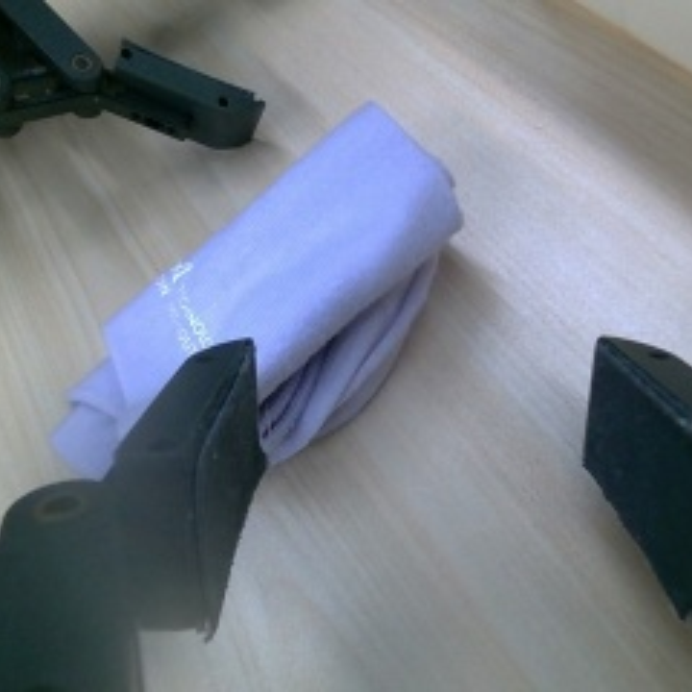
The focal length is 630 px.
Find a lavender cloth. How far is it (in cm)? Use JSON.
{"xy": [307, 281], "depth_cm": 12.8}
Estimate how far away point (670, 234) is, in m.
0.13
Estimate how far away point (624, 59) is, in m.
0.15
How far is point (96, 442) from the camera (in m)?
0.14
